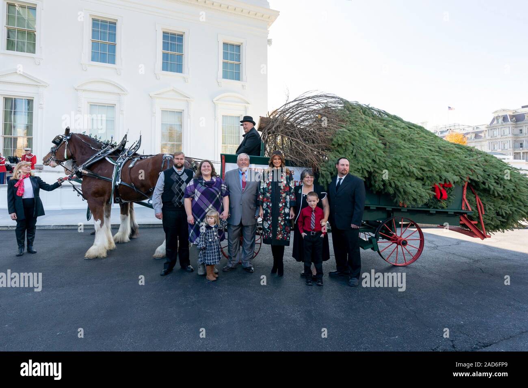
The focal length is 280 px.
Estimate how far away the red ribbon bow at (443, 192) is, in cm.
470.3
